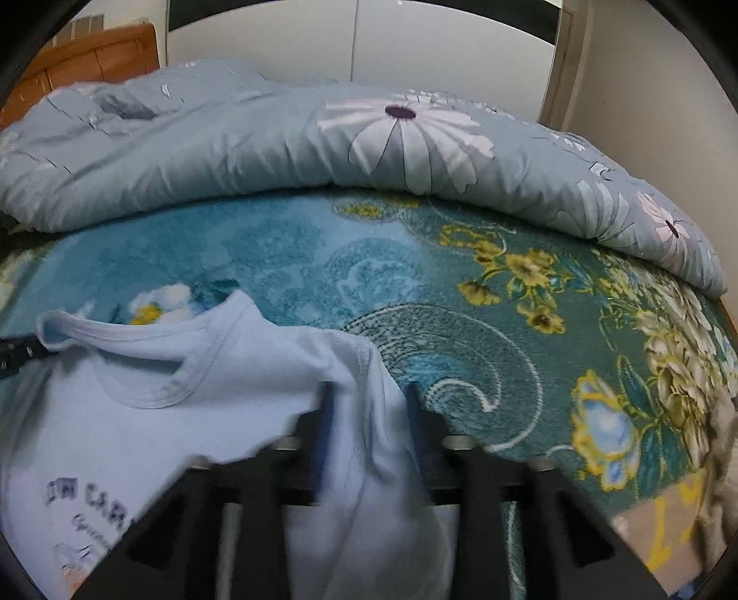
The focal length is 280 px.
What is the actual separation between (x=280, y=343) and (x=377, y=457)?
2.73 inches

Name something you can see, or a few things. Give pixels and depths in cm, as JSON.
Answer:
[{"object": "T-shirt", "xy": [139, 416], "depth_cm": 11.7}, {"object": "teal flowered blanket", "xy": [461, 286], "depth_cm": 19.9}, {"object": "grey-blue duvet", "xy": [231, 139], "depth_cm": 24.3}]

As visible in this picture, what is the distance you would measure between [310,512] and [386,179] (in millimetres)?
271

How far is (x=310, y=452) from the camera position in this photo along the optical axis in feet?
0.25

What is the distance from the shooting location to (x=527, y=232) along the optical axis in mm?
260

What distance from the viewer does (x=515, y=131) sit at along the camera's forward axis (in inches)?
11.55

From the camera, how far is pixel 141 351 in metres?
0.12

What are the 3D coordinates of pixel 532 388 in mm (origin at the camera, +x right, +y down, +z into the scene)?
(101, 44, 149)

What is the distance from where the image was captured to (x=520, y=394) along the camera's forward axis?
14.6 centimetres

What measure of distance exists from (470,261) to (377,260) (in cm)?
7.7

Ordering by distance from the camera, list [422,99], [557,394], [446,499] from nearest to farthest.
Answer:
[446,499], [557,394], [422,99]

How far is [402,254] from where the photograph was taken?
0.22 meters

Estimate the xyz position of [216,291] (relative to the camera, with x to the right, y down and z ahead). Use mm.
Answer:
(-110, -19, 184)

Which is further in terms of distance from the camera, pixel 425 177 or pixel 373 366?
pixel 425 177

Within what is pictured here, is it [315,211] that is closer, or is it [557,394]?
[557,394]

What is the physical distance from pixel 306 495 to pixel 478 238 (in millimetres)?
244

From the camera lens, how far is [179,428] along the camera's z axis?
0.383ft

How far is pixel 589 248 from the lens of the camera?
260 mm
